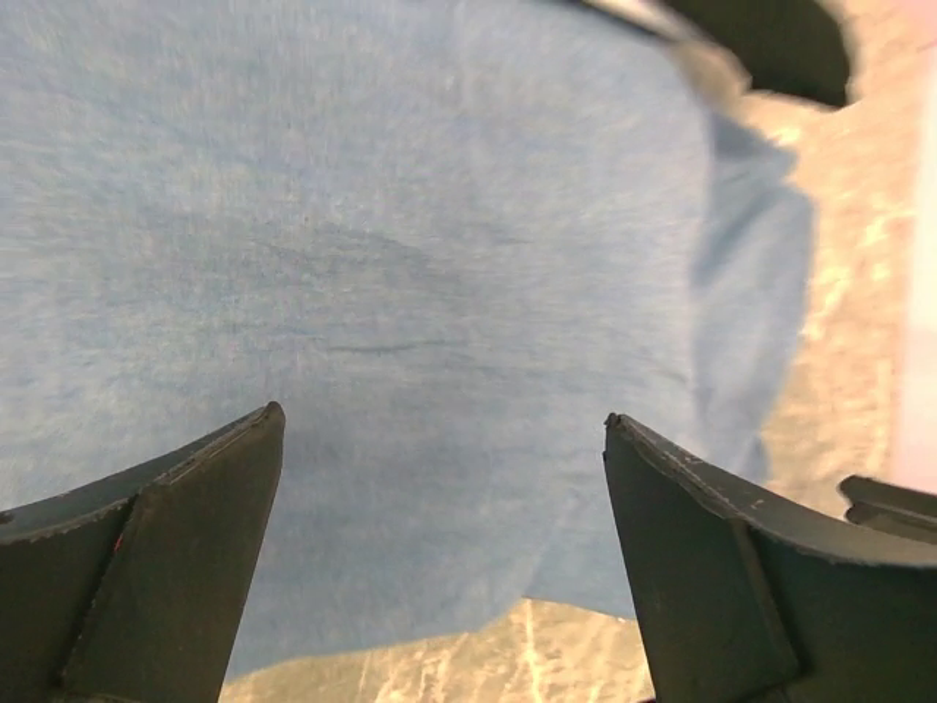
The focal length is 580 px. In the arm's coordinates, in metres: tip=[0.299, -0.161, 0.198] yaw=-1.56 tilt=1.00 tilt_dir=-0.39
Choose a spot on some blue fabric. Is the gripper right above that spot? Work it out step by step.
Blue fabric: pixel (368, 264)
Going straight down, the gripper lands at: (275, 388)
Error right in the picture ≈ 0.052 m
Error up in the picture ≈ 0.071 m
Picture right, in the arm's axes = (cos(yaw), sin(yaw)) = (cos(-1.56), sin(-1.56)) = (0.011, -1.000)
Picture up, in the arm's axes = (-sin(yaw), cos(yaw)) = (1.000, 0.011)
Move = error right × picture right + error up × picture up = 0.052 × (0.011, -1.000) + 0.071 × (1.000, 0.011) = (0.072, -0.051) m
New position = tip + move = (0.299, -0.161) + (0.072, -0.051) = (0.371, -0.212) m
Length of the move = √(0.072² + (-0.051)²) = 0.088 m
Lined up (within 0.02 m)? 0.088 ≥ 0.02, so no
